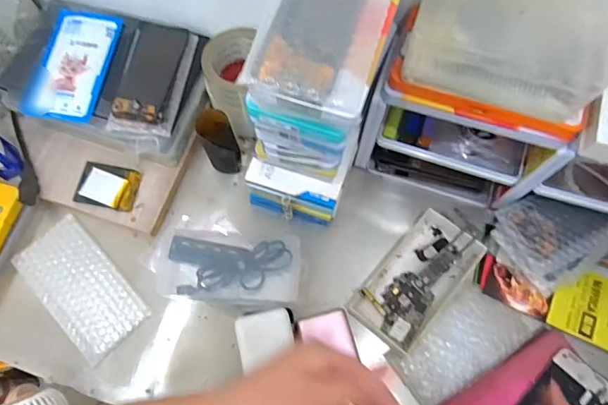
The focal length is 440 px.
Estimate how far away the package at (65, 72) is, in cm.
63.9
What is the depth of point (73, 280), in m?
0.602
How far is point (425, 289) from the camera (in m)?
0.571
